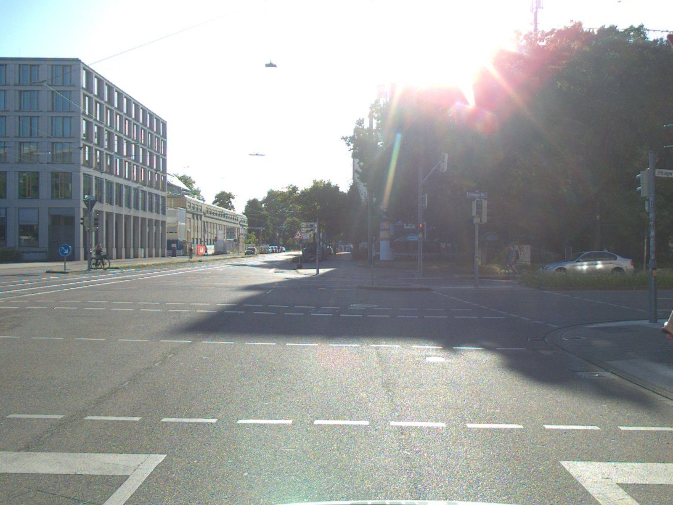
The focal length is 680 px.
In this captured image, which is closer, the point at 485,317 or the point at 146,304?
the point at 485,317

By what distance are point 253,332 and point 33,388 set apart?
18.1ft

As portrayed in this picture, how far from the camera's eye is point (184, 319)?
14.8 m

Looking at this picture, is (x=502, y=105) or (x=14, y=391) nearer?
(x=14, y=391)

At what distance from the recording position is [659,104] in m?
42.1

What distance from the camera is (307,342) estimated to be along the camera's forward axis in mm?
11496

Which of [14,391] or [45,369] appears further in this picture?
[45,369]

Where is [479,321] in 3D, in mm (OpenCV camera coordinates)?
(3236, 1488, 15286)

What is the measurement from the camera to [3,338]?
11302 millimetres

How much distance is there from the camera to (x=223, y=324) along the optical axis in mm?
13985

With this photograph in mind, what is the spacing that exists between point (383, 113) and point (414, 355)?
152 ft

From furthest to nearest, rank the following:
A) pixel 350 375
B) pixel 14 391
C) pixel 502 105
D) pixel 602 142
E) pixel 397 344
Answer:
pixel 602 142
pixel 502 105
pixel 397 344
pixel 350 375
pixel 14 391

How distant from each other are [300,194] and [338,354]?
66663 millimetres

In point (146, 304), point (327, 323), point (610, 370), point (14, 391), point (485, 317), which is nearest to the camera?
point (14, 391)

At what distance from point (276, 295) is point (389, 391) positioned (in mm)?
14388

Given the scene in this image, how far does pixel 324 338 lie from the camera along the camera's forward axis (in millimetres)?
12131

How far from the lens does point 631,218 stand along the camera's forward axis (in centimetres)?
4063

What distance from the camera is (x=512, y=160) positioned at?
41840 millimetres

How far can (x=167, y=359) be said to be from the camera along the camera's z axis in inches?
379

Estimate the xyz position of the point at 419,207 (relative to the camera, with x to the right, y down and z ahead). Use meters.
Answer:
(5.00, -2.56, 40.54)

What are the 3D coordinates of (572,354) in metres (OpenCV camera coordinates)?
(3.73, 1.54, 10.61)

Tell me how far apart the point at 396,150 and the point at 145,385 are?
42.7m

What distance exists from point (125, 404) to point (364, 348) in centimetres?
486
